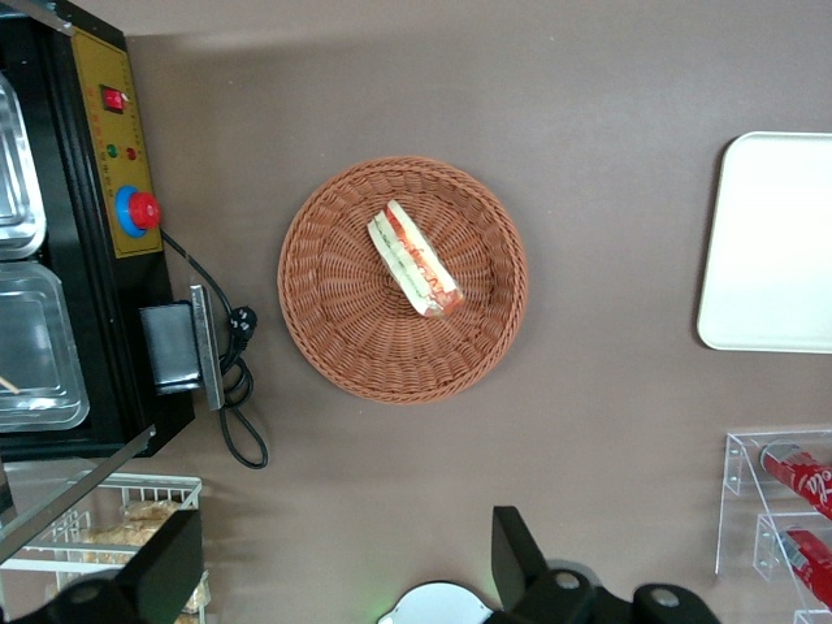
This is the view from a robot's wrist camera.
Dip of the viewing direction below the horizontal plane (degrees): 79
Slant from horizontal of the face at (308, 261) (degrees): 47
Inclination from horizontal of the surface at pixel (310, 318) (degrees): 48
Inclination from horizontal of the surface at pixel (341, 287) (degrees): 3
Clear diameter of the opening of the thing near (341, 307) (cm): 27.1
